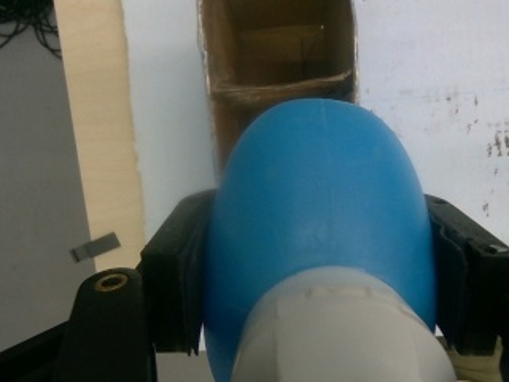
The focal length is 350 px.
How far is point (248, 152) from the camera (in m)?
0.087
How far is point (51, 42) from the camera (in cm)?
106.1
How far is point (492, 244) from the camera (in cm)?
7.6
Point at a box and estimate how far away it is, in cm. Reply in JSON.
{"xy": [277, 43], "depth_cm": 39.0}
